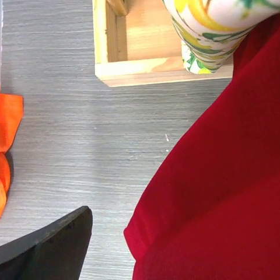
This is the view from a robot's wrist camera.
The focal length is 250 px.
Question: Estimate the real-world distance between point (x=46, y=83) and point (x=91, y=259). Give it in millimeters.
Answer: Approximately 258 mm

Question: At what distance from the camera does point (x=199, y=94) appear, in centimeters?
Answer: Approximately 32.0 cm

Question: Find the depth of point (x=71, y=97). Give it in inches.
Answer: Approximately 14.0 in

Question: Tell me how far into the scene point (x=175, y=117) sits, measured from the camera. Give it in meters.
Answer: Approximately 0.330 m

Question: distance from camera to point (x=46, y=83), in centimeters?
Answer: Approximately 36.0 cm

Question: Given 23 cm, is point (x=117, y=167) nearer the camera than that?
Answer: No

